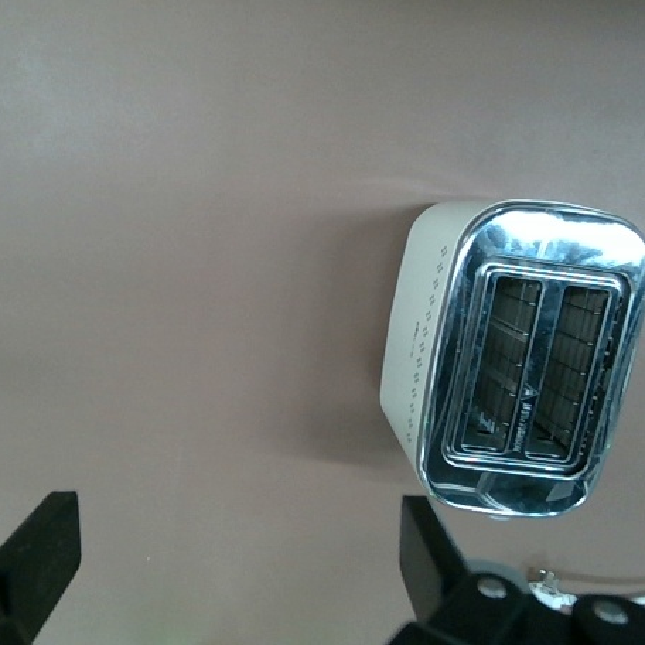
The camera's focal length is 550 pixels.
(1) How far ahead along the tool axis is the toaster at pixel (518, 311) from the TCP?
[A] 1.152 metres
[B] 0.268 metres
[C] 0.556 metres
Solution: B
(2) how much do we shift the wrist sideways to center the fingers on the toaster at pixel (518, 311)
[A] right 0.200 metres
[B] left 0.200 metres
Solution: A
